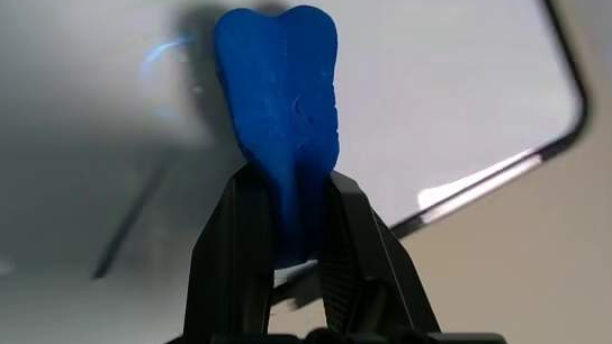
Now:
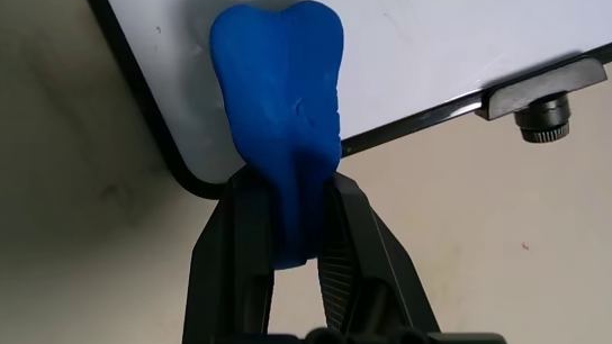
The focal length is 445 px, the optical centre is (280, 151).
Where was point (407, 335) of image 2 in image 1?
on the gripper
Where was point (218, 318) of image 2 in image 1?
on the gripper
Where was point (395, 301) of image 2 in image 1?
on the gripper
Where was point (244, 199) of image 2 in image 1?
on the gripper
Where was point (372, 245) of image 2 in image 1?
on the gripper
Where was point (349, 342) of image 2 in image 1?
on the gripper
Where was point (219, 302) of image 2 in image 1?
on the gripper
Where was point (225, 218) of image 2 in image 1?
on the gripper
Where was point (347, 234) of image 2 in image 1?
on the gripper
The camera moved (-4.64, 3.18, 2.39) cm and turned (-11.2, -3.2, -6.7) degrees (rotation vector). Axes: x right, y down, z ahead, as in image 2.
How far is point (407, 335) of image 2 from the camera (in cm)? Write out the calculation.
Same point in image 1: it moves with the camera, so can't triangulate
Depth by eye ≈ 6.8 cm
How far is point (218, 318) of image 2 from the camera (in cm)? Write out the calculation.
Same point in image 1: it moves with the camera, so can't triangulate
Depth by eye ≈ 7.7 cm
